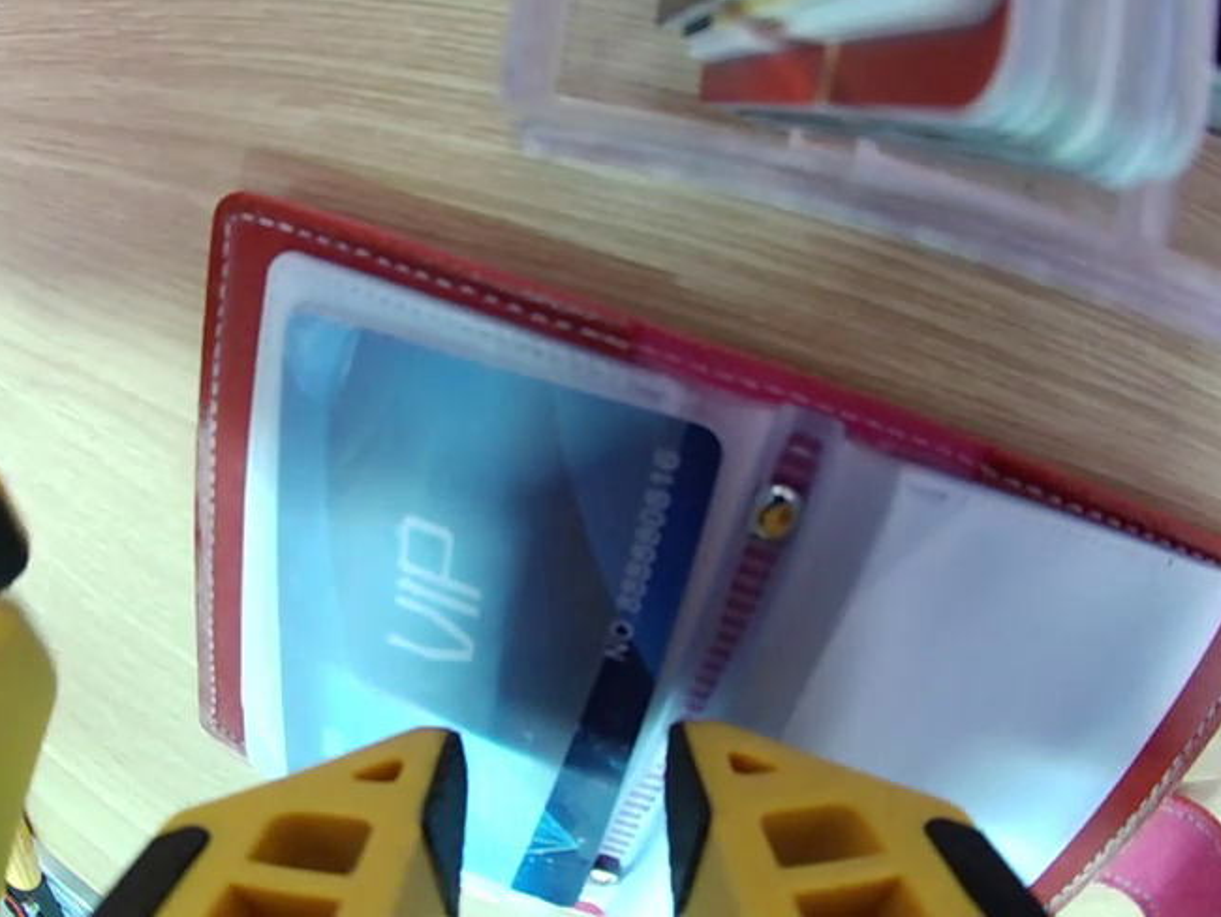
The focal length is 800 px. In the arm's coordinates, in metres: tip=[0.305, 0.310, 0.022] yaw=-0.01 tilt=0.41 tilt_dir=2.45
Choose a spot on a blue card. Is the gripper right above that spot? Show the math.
Blue card: at (491, 564)
Where the gripper would land: (586, 735)
Gap right in the image: about -0.011 m
Gap up in the image: about 0.025 m
Image right, in the arm's axes = (cos(yaw), sin(yaw)) = (cos(-0.01), sin(-0.01)) = (1.000, -0.010)
Image up, in the arm's axes = (-sin(yaw), cos(yaw)) = (0.010, 1.000)
Move = gap right * image right + gap up * image up = -0.011 * (1.000, -0.010) + 0.025 * (0.010, 1.000) = (-0.011, 0.025) m
Goal = tip + move = (0.305, 0.310) + (-0.011, 0.025) = (0.294, 0.335) m
Distance to move = sqrt((-0.011)^2 + 0.025^2) = 0.027 m
Lined up (within 0.02 m)? 0.027 >= 0.02, so no
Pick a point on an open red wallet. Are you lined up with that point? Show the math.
Open red wallet: at (228, 528)
Where the gripper would land: (586, 735)
Gap right in the image: about -0.056 m
Gap up in the image: about 0.020 m
Image right, in the arm's axes = (cos(yaw), sin(yaw)) = (cos(-0.01), sin(-0.01)) = (1.000, -0.010)
Image up, in the arm's axes = (-sin(yaw), cos(yaw)) = (0.010, 1.000)
Move = gap right * image right + gap up * image up = -0.056 * (1.000, -0.010) + 0.020 * (0.010, 1.000) = (-0.056, 0.021) m
Goal = tip + move = (0.305, 0.310) + (-0.056, 0.021) = (0.249, 0.331) m
Distance to move = sqrt((-0.056)^2 + 0.021^2) = 0.060 m
Lined up (within 0.02 m)? 0.060 >= 0.02, so no
